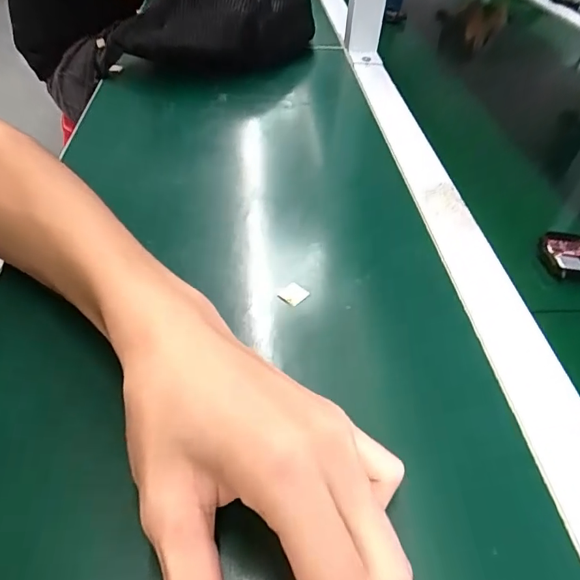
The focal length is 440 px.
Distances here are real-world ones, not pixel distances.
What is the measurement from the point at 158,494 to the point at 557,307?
1038mm

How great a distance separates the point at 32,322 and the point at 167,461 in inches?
6.38

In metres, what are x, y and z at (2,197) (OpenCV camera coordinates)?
(-0.163, -0.052, 0.253)

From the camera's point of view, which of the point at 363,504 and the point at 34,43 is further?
the point at 34,43

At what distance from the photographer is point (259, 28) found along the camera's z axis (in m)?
0.524

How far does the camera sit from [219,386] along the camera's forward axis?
16.7 cm

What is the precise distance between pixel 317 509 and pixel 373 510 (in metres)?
0.025

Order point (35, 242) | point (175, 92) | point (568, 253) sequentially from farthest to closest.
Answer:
point (175, 92) > point (568, 253) > point (35, 242)

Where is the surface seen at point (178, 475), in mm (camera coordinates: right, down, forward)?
(-39, 65, 155)

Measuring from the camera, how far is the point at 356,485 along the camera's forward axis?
5.85 inches

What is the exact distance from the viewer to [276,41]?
22.03 inches

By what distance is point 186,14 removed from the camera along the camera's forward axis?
20.52 inches

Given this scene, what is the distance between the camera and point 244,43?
550mm

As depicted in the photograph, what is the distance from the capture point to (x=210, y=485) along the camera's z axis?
0.519 ft

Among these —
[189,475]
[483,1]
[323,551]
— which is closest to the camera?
[323,551]

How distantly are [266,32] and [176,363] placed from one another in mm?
496

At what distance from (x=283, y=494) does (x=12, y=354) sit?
0.684ft

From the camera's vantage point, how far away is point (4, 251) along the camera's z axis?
0.275 m

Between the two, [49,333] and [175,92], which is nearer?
[49,333]

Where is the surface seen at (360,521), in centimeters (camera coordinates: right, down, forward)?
(2.3, 7.6, 14.5)

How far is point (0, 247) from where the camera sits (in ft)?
0.901

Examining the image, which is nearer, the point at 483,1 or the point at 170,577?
the point at 170,577

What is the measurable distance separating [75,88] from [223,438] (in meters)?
1.041
